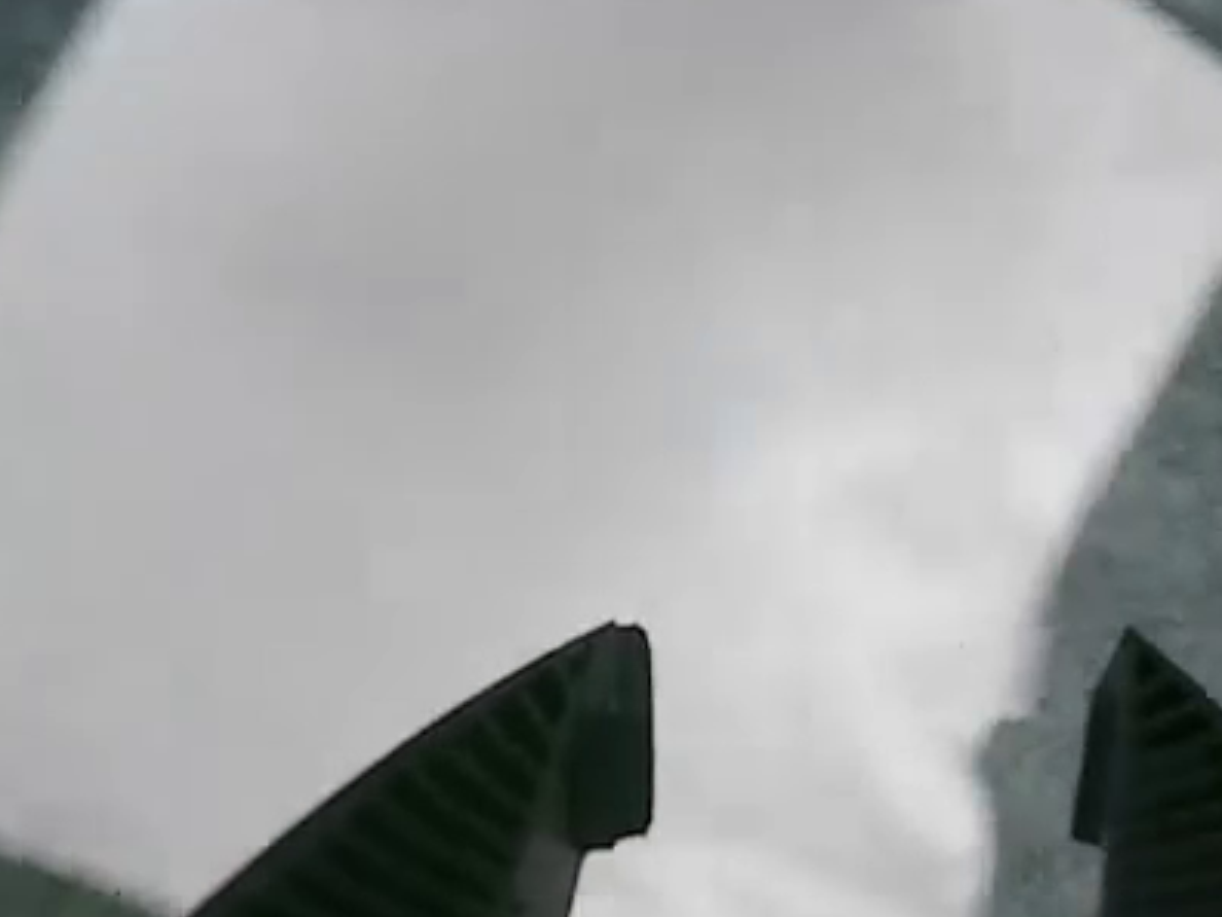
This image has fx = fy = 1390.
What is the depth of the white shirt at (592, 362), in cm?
20.3
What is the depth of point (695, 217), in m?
0.206
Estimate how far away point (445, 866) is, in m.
0.095
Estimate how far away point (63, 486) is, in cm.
18.6
